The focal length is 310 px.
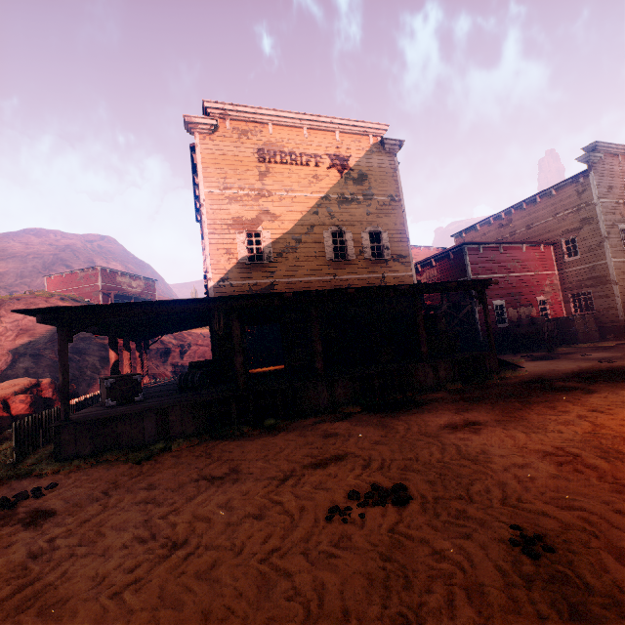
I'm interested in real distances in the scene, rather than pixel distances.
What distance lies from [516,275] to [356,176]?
529 inches

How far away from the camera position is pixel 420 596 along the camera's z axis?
2551 millimetres

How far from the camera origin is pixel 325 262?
14523 mm

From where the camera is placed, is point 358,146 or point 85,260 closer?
point 358,146

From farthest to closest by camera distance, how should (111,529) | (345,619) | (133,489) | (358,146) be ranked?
(358,146), (133,489), (111,529), (345,619)

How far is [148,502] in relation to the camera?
485 cm

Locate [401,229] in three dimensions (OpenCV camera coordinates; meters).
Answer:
(4.61, -4.31, 16.12)

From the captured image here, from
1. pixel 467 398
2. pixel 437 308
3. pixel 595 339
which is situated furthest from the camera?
pixel 595 339

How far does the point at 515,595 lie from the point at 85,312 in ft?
30.4

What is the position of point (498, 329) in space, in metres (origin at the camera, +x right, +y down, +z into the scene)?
(11.89, 1.09, 19.97)

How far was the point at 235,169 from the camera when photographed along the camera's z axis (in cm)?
1372

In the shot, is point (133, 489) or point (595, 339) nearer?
point (133, 489)

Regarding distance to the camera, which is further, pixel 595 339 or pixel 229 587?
pixel 595 339

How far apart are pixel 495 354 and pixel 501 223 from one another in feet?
64.2

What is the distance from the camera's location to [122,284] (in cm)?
4134

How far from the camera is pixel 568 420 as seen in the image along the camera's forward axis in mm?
6230

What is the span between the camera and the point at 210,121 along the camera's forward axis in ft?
43.7

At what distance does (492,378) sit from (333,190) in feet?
34.8

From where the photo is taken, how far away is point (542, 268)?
2200cm

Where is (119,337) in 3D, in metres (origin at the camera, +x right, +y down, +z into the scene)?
(-8.58, 1.11, 13.91)

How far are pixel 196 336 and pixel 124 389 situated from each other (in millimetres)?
20738

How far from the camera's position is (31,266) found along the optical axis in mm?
64812

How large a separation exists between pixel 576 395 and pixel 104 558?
400 inches
